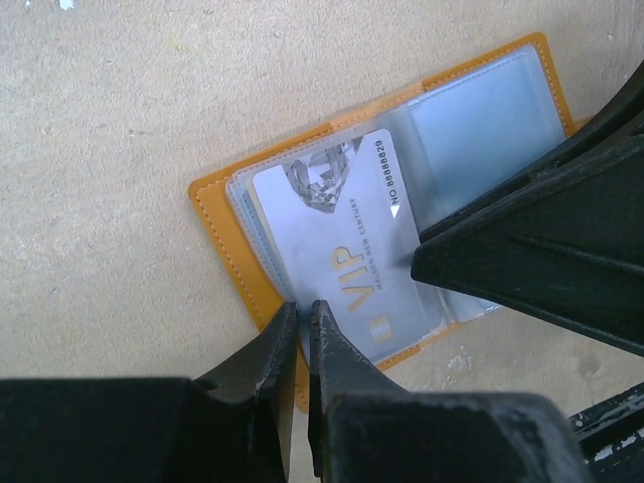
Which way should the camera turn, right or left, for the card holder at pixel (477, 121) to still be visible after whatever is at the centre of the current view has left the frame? right
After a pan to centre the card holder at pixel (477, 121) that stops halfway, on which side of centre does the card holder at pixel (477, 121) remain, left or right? right
